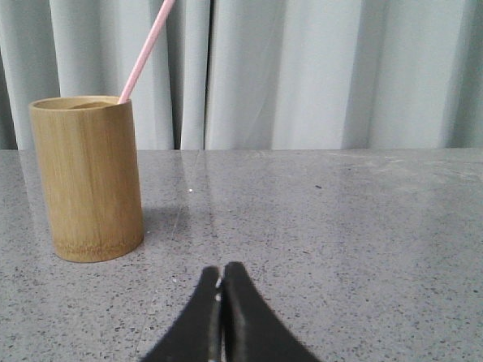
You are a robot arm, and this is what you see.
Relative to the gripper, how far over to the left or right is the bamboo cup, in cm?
10.8 centimetres left

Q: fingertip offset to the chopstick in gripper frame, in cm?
6.5 centimetres left, 5.9 centimetres up and 24.7 centimetres forward

